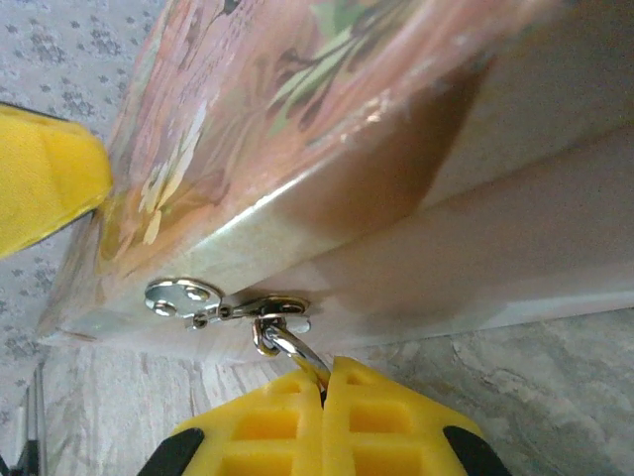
Prompt: Give the pixel coordinates of the metal hasp. Don't guess: give 'can't see it' if it isn't shown.
Response: (213, 300)

Prompt: Point to the pink box, then give the depth in cm. Don't guess: give 'can't see it' if it isn't shown.
Response: (297, 109), 5 centimetres

Prompt: Please give distance of point (599, 51) from point (505, 261). I need it in cm. A rough figure will do.
Response: About 4 centimetres.

